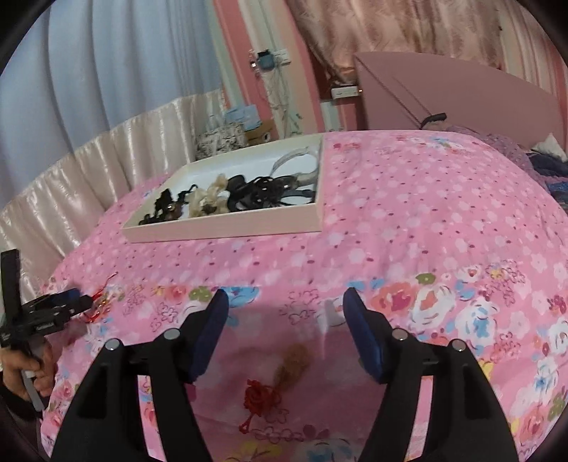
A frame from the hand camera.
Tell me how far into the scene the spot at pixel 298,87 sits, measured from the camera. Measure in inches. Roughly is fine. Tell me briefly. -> Measured from the camera, the spot at pixel 298,87 is 40 inches away.
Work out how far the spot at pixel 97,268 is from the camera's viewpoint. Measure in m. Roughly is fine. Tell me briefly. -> Along the camera's viewing axis, the spot at pixel 97,268 is 0.28 meters out.
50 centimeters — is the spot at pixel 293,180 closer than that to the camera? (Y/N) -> Y.
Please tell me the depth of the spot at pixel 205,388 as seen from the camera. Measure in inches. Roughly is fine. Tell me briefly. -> The spot at pixel 205,388 has a depth from the camera of 5 inches.
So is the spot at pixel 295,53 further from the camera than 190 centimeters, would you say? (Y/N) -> N.
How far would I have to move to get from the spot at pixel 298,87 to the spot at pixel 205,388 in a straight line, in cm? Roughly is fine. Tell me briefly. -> Going straight from the spot at pixel 298,87 to the spot at pixel 205,388 covers 131 centimeters.
